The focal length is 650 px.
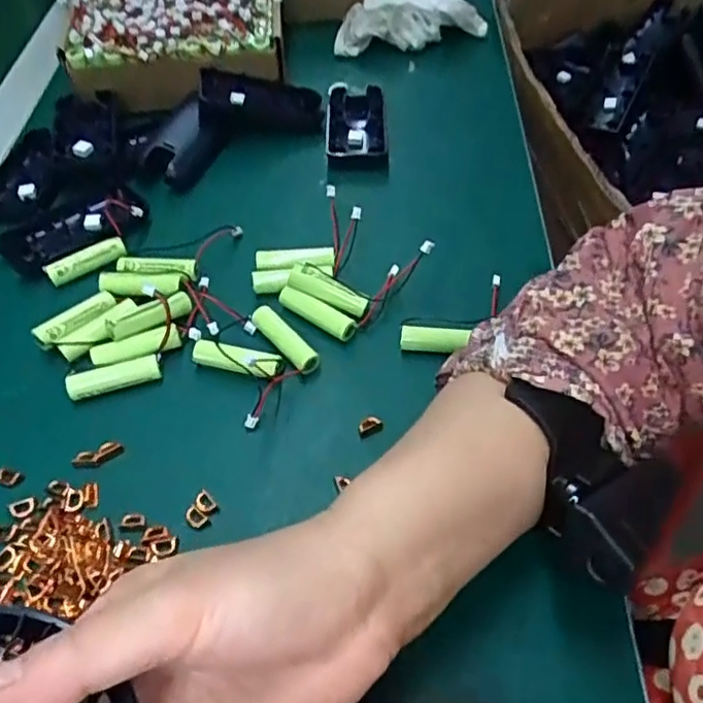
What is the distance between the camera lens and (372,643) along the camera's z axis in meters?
0.211

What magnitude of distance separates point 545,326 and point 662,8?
0.577m

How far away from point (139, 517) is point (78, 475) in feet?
0.147

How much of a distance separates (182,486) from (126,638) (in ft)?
0.506

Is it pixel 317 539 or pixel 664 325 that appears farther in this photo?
pixel 664 325

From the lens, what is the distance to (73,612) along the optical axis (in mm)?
288

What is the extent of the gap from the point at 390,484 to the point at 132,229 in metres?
0.295

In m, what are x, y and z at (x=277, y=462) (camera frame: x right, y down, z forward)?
(-0.039, 0.059, 0.343)

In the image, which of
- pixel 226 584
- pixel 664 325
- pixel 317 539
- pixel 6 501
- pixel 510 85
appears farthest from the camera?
pixel 510 85

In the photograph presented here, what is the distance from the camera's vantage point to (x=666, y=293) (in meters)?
0.286

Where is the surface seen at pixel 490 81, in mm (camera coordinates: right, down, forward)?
(107, -209, 503)

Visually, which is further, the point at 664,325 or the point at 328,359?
the point at 328,359

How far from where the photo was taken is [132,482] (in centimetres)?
33.3

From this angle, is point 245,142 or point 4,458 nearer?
point 4,458

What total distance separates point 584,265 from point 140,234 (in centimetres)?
29.7

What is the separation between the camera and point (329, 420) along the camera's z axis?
35.9cm

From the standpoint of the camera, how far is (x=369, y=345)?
0.385 m

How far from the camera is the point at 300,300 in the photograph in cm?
39.4

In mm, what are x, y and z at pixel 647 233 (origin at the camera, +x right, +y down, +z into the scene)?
(137, -55, 301)

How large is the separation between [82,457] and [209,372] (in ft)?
0.264

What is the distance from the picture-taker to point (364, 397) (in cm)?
36.1

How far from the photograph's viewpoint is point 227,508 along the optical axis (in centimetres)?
32.4

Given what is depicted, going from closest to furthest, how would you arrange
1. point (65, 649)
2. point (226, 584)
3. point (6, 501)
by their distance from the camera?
point (65, 649), point (226, 584), point (6, 501)
